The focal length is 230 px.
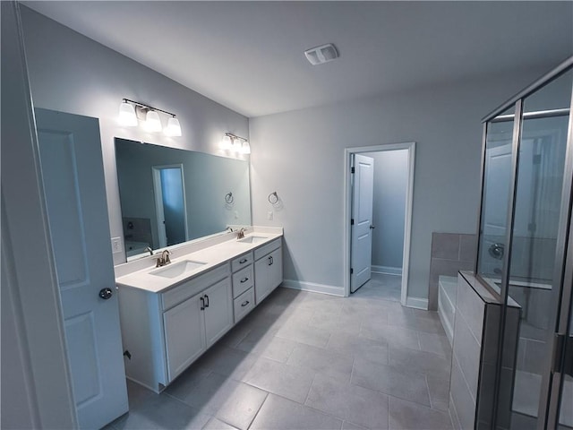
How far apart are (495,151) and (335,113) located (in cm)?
193

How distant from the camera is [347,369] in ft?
6.44

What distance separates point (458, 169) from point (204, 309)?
2.97 m

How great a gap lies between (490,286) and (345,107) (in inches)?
96.5

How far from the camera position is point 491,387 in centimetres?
121

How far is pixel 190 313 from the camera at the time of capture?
73.1 inches

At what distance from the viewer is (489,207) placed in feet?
4.92

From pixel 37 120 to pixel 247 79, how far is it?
1663 mm

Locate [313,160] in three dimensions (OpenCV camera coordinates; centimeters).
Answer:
(37, -74, 319)

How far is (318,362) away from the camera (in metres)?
2.05

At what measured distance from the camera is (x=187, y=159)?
252 cm

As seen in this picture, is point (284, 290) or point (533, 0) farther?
point (284, 290)

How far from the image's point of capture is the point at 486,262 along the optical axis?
1.43m

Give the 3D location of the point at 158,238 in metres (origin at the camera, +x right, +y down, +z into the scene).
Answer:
(-1.20, 0.22, 2.18)

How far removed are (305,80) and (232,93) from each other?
843 millimetres

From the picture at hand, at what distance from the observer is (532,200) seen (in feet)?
4.70

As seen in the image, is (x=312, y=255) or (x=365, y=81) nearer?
(x=365, y=81)

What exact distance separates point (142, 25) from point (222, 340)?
2.67 metres

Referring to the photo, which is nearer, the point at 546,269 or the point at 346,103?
the point at 546,269

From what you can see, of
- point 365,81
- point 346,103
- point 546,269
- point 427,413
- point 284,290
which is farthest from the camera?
point 284,290

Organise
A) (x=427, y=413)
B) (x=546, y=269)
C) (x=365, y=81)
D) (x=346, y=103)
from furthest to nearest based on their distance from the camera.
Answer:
(x=346, y=103) → (x=365, y=81) → (x=427, y=413) → (x=546, y=269)

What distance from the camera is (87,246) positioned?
139cm

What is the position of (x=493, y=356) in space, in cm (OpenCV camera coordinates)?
(105, 72, 118)
